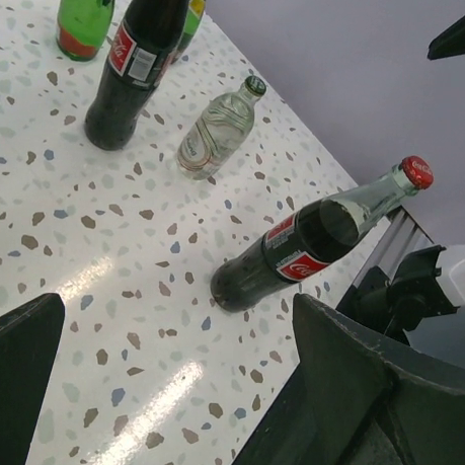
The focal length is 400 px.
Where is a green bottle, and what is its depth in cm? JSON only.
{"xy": [84, 19], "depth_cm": 51.2}
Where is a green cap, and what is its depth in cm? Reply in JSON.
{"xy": [255, 83], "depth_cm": 44.9}
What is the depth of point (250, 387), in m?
0.470
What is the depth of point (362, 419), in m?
0.088
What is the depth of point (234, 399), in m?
0.454
